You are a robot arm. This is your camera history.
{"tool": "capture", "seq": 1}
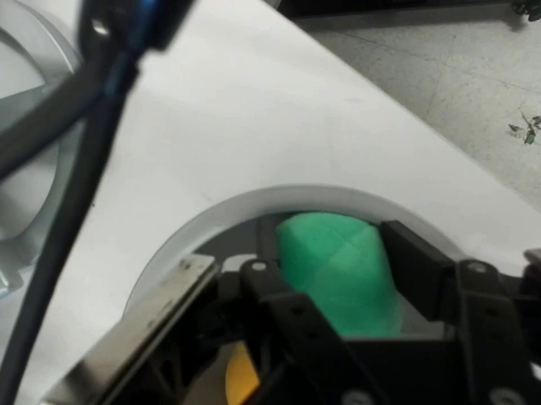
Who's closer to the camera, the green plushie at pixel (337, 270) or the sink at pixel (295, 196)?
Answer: the green plushie
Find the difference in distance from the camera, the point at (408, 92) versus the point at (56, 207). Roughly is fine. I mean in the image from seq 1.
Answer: 35 in
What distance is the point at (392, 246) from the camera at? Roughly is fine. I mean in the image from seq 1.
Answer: 6 in
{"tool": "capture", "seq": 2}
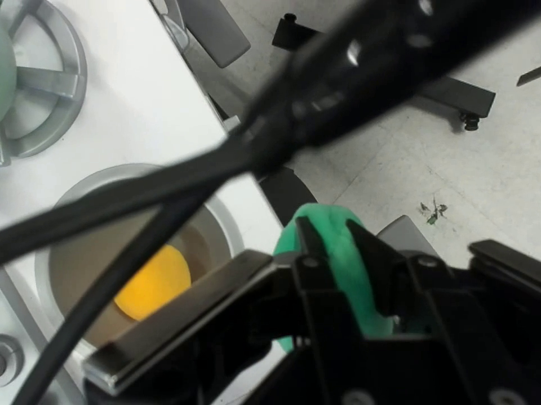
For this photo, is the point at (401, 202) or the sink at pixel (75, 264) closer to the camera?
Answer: the sink at pixel (75, 264)
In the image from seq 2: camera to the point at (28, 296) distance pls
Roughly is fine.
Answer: 13 in
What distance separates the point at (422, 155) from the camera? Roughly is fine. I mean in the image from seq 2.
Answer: 48 in
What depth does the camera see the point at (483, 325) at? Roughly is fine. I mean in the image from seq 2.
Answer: 4 in
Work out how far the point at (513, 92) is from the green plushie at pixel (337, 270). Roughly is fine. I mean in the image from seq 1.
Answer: 43 in
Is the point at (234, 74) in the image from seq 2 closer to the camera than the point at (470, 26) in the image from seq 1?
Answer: nope
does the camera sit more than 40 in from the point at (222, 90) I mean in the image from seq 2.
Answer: yep
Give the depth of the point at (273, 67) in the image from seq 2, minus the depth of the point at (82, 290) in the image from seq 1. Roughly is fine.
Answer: 40 in
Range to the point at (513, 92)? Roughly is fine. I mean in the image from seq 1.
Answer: 41 in
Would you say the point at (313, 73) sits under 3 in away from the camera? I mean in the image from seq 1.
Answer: nope
